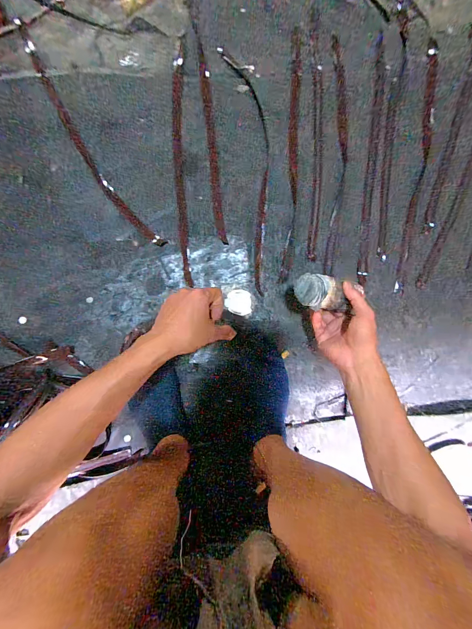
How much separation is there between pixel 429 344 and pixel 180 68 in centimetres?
72.4

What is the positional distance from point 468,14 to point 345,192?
419 millimetres

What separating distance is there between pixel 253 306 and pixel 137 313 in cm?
22.3

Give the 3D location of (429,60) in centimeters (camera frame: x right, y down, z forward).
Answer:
(37.8, -49.6, 53.9)

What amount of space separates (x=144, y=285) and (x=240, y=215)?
0.749 ft

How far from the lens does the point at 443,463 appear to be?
62.9 centimetres

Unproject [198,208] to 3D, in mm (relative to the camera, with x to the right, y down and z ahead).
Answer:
(-72, -202, 528)

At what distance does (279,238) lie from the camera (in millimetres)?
542

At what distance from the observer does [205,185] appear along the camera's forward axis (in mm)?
527

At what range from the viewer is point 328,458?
1.787 ft

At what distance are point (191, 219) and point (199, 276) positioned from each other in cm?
10.9

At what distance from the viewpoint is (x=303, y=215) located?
54.0 cm

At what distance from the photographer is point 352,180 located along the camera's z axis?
54.1 centimetres

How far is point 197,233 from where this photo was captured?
0.528 meters

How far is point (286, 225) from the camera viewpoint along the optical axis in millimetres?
541

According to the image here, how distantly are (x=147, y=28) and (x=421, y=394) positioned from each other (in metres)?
0.905

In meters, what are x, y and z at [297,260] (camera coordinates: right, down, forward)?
(0.122, -0.105, 0.544)

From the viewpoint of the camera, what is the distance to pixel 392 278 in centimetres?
55.1
